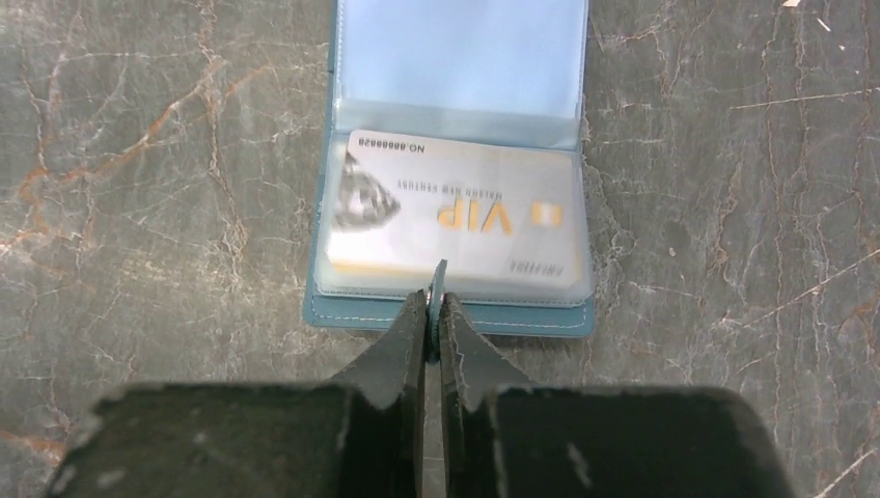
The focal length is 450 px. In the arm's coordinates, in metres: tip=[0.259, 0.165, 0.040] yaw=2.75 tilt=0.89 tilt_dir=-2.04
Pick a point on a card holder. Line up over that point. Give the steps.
Card holder: at (502, 99)
Spot straight below the gripper: (425, 291)
Offset right in the picture ≈ 0.029 m
Offset up in the picture ≈ 0.075 m
Picture right, in the arm's axes = (cos(yaw), sin(yaw)) = (cos(2.75), sin(2.75)) = (-0.924, 0.382)
Picture up, in the arm's axes = (-sin(yaw), cos(yaw)) = (-0.382, -0.924)
Move = offset right × picture right + offset up × picture up = 0.029 × (-0.924, 0.382) + 0.075 × (-0.382, -0.924) = (-0.055, -0.058) m
New position = tip + move = (0.259, 0.165) + (-0.055, -0.058) = (0.204, 0.107) m
Length of the move = √((-0.055)² + (-0.058)²) = 0.080 m
Already lined up (within 0.02 m)? 0.080 ≥ 0.02, so no
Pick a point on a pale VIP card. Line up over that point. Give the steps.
Pale VIP card: at (463, 202)
Spot straight below the gripper: (425, 291)
Offset right in the picture ≈ 0.013 m
Offset up in the picture ≈ 0.034 m
Picture right, in the arm's axes = (cos(yaw), sin(yaw)) = (cos(2.75), sin(2.75)) = (-0.924, 0.382)
Picture up, in the arm's axes = (-sin(yaw), cos(yaw)) = (-0.382, -0.924)
Move = offset right × picture right + offset up × picture up = 0.013 × (-0.924, 0.382) + 0.034 × (-0.382, -0.924) = (-0.025, -0.026) m
New position = tip + move = (0.259, 0.165) + (-0.025, -0.026) = (0.234, 0.139) m
Length of the move = √((-0.025)² + (-0.026)²) = 0.036 m
Already lined up (within 0.02 m)? 0.036 ≥ 0.02, so no
